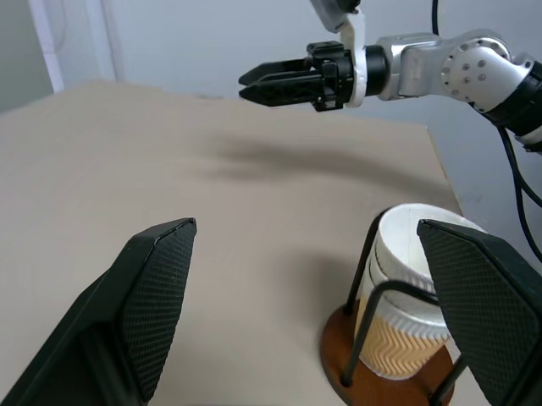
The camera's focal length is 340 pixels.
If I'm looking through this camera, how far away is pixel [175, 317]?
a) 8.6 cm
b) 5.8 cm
a)
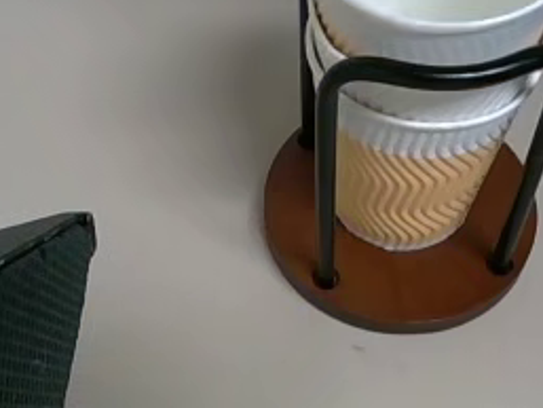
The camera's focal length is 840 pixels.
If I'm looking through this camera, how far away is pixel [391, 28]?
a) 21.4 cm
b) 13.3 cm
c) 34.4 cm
a)
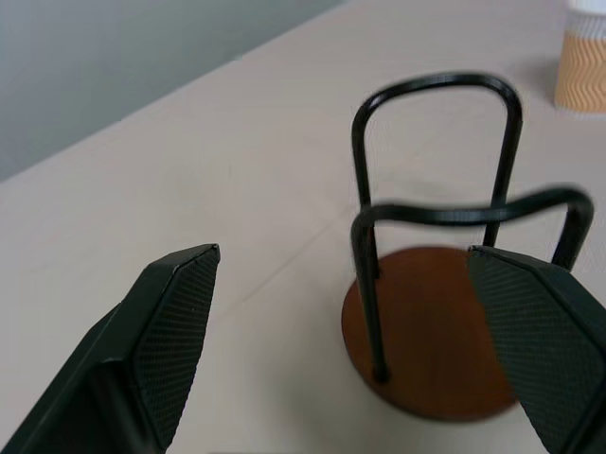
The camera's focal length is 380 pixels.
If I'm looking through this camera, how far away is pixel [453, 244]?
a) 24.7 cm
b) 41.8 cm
a)
